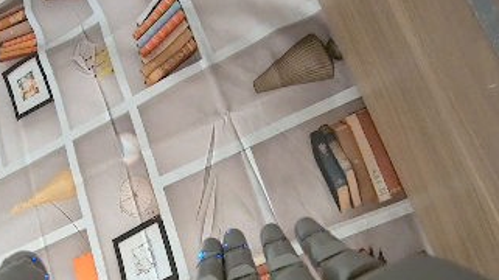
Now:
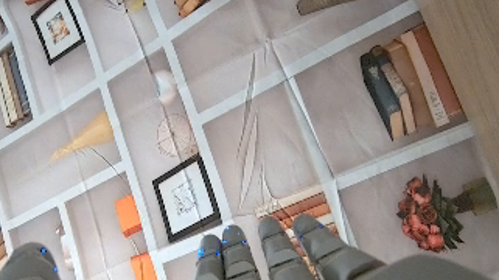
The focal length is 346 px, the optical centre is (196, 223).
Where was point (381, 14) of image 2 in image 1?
[328, 97]
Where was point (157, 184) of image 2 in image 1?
[117, 243]
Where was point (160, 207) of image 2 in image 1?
[119, 267]
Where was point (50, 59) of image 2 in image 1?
[18, 115]
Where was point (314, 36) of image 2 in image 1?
[269, 112]
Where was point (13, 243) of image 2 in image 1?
out of view
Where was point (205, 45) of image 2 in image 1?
[169, 113]
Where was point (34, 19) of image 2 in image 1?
[6, 76]
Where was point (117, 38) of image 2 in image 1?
[85, 99]
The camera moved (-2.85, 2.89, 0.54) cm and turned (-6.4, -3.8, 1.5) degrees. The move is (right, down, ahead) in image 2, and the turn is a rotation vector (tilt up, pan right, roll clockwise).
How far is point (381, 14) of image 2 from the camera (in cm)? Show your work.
Match in image 1: (328, 97)
Lens distortion: small, but non-square pixels can throw off triangulation
Estimated depth ~ 48.3 cm
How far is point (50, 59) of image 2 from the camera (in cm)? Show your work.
Match in image 1: (18, 115)
Lens distortion: small, but non-square pixels can throw off triangulation
Estimated depth ~ 69.3 cm
